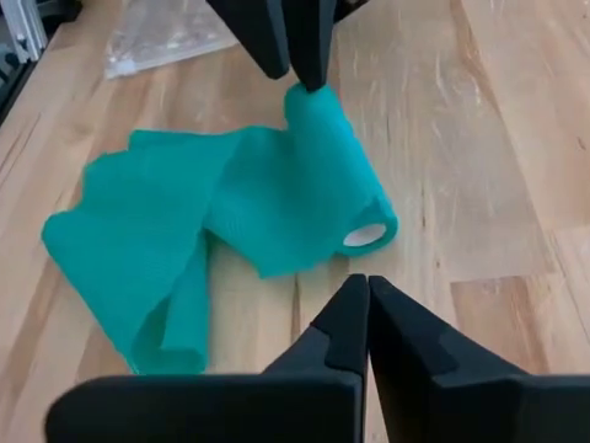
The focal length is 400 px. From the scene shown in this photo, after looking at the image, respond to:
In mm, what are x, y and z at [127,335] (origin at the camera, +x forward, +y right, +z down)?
(181, -73, 50)

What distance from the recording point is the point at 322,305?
0.18 metres

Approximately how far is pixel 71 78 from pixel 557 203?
367mm

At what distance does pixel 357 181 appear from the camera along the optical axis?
170mm

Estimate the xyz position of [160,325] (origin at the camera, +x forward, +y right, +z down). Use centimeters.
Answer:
(18.4, -6.0, 4.7)

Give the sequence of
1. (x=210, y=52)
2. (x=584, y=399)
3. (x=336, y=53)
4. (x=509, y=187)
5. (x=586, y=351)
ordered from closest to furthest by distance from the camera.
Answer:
(x=584, y=399) → (x=586, y=351) → (x=509, y=187) → (x=336, y=53) → (x=210, y=52)

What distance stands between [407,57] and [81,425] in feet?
0.85

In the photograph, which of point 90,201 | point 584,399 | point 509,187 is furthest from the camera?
point 90,201

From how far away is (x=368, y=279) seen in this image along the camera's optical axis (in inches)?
4.03

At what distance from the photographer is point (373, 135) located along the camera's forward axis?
0.725 feet

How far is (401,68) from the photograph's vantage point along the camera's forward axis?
243mm

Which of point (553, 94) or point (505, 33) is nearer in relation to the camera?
point (553, 94)

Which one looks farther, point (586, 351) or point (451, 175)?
point (451, 175)

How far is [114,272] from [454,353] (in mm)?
176

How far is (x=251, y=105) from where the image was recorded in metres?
0.26

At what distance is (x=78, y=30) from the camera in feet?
1.27

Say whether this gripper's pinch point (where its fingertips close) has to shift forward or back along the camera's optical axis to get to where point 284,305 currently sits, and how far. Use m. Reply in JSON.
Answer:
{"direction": "forward", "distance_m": 0.076}

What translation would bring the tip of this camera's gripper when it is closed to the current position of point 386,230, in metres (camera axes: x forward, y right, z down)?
(0.069, 0.021, -0.015)

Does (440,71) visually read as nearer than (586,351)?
No

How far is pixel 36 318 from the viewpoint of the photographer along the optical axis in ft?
0.73

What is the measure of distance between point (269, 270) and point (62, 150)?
0.659 ft

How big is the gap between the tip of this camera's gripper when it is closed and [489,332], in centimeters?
7.5

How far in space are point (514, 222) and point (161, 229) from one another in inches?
6.66

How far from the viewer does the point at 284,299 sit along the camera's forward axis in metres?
0.18

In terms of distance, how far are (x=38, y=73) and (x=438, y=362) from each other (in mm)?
417

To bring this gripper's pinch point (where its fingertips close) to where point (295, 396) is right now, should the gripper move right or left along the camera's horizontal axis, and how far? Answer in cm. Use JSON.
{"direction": "left", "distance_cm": 2.0}

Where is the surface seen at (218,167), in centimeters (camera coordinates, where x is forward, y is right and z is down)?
(21.5, -4.0, -2.8)
